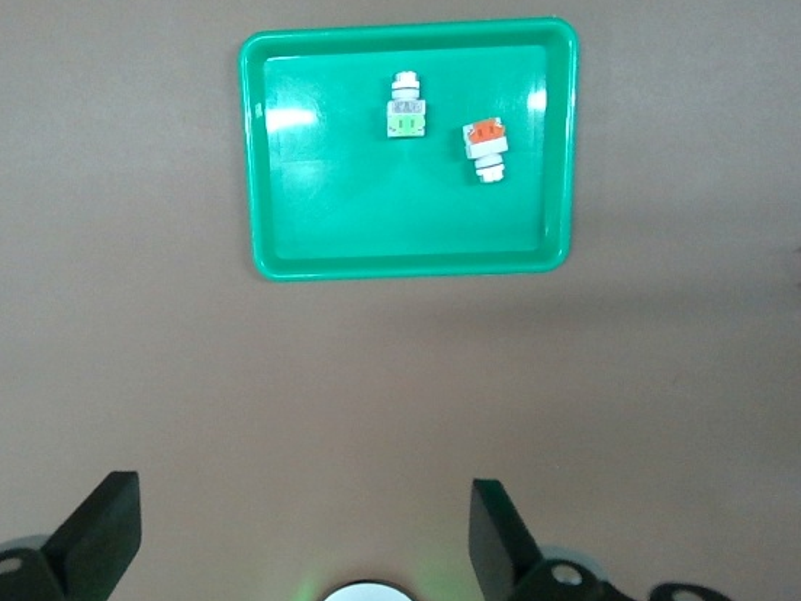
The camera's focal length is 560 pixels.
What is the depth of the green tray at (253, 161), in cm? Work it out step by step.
Actual span ≈ 33.7 cm
Edges: (247, 159), (575, 143)
Apparent span = √((575 − 247)² + (159 − 143)²) = 328 px
Distance = focal length × actual span ÷ apparent span = 560 × 33.7 ÷ 328 = 57.5 cm
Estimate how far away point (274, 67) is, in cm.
58.2
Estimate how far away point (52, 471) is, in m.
0.693
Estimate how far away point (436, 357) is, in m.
0.650
